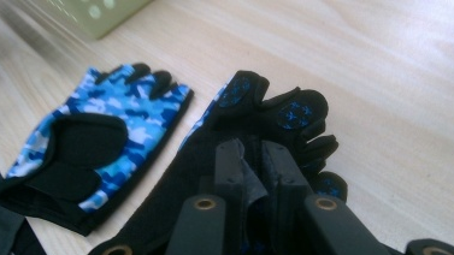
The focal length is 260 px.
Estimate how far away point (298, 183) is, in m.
0.07
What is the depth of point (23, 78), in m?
0.23
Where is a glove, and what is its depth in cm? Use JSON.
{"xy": [90, 146], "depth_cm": 16.1}
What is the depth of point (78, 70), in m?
0.22
